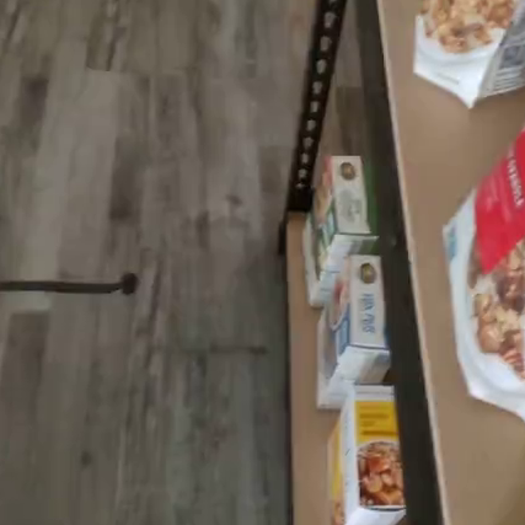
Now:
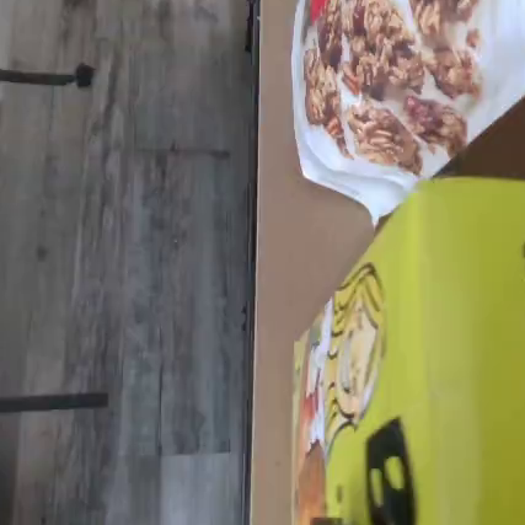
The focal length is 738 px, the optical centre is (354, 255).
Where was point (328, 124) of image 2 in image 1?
[506, 354]
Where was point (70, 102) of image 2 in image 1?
[115, 309]
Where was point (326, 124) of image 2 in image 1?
[503, 354]
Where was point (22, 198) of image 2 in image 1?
[68, 403]
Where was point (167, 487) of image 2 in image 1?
out of view
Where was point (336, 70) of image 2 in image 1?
[520, 313]
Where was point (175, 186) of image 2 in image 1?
[215, 384]
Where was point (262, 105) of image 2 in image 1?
[424, 333]
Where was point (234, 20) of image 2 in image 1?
[265, 227]
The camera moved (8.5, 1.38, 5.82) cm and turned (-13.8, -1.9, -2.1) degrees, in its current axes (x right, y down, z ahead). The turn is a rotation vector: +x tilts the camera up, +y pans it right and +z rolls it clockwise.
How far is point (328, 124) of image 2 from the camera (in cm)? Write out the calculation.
In image 1: (506, 354)
Lens distortion: small
With the camera's turn undone = (506, 354) rotated by (13.8, 1.9, 2.1) degrees = (531, 181)
Disparity in x = 531 − 328 = 203 px
Pixels from centre = 531 − 354 = 177 px
Depth = (focal length × move right − pixels from centre × move ahead) / disparity = (738 × 8.5 − 177 × 5.82) / 203 = (6273 − 1030.14) / 203 = 5242.86 / 203 = 25.8 cm
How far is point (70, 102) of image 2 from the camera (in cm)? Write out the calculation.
In image 1: (115, 309)
Lens distortion: small
With the camera's turn undone = (115, 309) rotated by (13.8, 1.9, 2.1) degrees = (140, 122)
Disparity in x = 140 − 70 = 70 px
Pixels from centre = 140 − 354 = -214 px
Depth = (focal length × move right − pixels from centre × move ahead) / disparity = (738 × 8.5 − (-214) × 5.82) / 70 = (6273 − (-1245.48)) / 70 = 7518.48 / 70 = 107.4 cm
